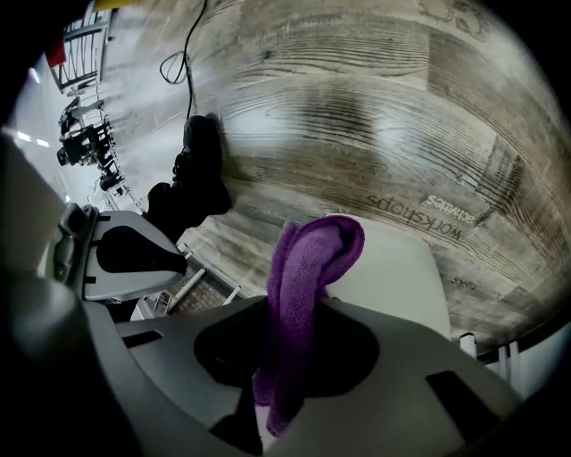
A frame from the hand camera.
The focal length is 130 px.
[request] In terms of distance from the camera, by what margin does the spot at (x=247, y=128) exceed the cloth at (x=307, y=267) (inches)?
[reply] 5.1 inches
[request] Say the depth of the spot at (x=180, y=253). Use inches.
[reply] 4.5 inches
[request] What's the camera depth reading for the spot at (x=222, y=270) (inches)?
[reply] 39.1 inches
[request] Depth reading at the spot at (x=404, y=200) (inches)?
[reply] 6.5 inches
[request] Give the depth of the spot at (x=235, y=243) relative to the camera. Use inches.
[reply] 21.4 inches
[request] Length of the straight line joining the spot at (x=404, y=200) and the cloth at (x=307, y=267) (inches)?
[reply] 7.7 inches
